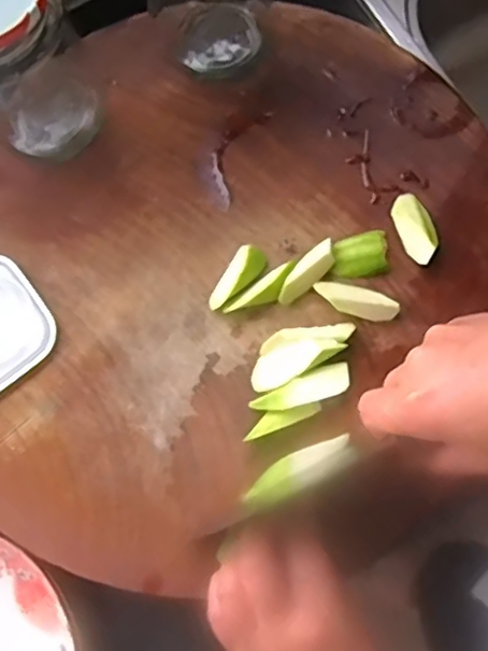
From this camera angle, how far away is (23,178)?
0.490m

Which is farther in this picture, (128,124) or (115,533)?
(128,124)

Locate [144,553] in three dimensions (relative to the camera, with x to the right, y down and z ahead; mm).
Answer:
(-63, 144, 419)

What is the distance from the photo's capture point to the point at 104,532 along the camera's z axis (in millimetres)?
426

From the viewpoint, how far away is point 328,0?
2.227 feet

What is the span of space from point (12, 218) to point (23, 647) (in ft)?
0.980

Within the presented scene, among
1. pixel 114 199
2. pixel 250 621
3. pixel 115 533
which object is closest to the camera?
pixel 250 621

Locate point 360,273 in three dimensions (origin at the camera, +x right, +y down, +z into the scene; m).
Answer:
(0.082, -0.036, 0.452)

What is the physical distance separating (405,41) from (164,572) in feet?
1.547

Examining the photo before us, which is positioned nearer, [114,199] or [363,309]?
[363,309]

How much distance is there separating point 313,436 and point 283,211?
0.163m

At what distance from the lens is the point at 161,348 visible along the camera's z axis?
1.488ft

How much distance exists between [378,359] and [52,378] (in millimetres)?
226

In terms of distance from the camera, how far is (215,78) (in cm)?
51.2

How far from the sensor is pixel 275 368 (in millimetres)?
432

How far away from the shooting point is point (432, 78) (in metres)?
0.489

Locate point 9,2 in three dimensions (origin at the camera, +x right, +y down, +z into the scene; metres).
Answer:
(-0.134, -0.184, 0.370)

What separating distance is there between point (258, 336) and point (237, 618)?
7.02 inches

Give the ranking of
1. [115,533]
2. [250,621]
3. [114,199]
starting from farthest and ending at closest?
[114,199] > [115,533] > [250,621]

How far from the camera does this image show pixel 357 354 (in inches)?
17.38

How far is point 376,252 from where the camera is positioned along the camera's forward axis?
1.469ft

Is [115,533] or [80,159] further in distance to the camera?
[80,159]

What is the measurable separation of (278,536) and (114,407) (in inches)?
5.82
